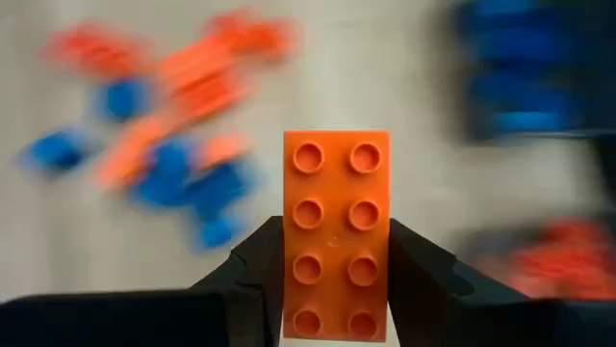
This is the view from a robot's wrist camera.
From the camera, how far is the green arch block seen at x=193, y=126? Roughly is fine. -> I'd need a view that shows the green arch block, and this one doesn't.
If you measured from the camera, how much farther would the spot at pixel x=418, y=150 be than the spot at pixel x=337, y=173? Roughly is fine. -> roughly 0.24 metres
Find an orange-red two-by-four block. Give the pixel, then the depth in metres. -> x=336, y=231, 0.09 metres
